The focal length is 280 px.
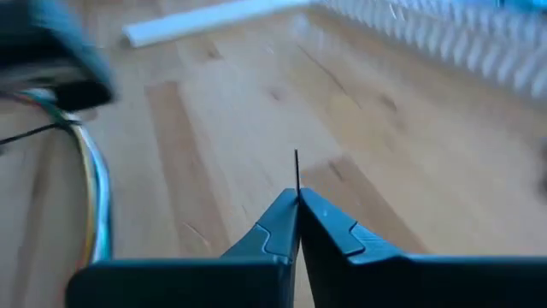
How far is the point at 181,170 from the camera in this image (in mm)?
202

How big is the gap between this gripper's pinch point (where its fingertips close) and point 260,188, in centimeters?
8.4

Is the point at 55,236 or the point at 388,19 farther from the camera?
the point at 388,19

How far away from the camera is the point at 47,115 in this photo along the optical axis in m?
0.246

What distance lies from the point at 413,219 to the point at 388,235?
0.071 ft

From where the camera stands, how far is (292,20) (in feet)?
1.226

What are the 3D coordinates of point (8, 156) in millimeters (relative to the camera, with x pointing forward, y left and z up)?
(213, 206, -2)

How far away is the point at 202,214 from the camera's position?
0.178 meters

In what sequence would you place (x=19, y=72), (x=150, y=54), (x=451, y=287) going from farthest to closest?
(x=150, y=54) → (x=19, y=72) → (x=451, y=287)

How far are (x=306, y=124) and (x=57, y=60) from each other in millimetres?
168

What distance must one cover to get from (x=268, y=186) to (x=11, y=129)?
228mm

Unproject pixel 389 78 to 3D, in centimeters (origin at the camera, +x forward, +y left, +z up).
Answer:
(27.9, -11.5, 7.7)

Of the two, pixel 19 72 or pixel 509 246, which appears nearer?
pixel 19 72

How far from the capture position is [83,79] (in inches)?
4.72

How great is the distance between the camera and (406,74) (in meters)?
0.283

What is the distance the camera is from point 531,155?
0.683 feet

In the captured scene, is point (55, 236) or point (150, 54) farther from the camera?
point (150, 54)

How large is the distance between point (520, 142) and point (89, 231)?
317 millimetres

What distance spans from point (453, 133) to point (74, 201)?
0.945 feet

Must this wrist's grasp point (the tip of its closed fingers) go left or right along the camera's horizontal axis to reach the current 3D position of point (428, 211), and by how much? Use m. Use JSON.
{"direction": "right", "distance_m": 0.088}

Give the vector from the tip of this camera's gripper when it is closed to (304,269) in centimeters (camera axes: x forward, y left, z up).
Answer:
(4.5, -0.6, -4.5)

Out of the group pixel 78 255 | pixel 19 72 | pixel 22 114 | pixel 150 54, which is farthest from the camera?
pixel 150 54

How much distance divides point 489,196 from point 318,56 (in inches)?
8.22

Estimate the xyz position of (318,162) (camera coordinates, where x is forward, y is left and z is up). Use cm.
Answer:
(20.5, -3.2, -0.6)

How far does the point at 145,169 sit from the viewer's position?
0.203 metres

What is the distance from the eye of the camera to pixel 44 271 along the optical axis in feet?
0.507

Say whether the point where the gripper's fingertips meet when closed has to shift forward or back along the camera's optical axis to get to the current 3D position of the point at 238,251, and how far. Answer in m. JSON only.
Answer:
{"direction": "back", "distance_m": 0.049}
